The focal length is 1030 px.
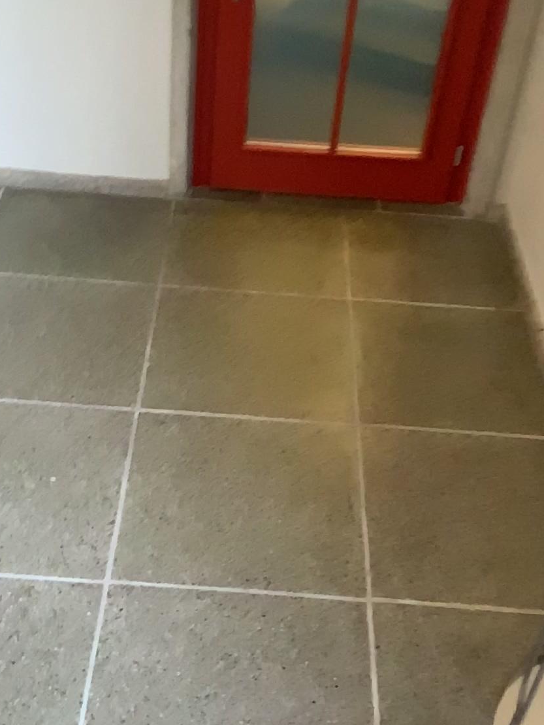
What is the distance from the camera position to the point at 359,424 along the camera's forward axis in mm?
3408

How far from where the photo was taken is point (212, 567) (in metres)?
2.94

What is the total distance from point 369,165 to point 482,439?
1500mm

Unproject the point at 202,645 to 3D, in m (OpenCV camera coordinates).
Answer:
(-0.18, 0.74, 2.75)

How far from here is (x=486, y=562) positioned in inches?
119

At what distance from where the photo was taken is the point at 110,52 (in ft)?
13.1

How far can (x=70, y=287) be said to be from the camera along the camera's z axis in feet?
12.6

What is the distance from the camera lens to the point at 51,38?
3.94 metres

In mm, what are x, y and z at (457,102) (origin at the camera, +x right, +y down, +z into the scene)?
(747, -1048, 4133)

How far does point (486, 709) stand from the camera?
267 cm

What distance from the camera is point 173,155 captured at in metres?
4.26

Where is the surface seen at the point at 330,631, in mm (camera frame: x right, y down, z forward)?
(154, 714, 2817)

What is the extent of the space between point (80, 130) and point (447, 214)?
1591mm

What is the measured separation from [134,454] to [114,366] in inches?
16.3

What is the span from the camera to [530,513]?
10.4 ft

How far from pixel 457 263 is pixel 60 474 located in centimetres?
186
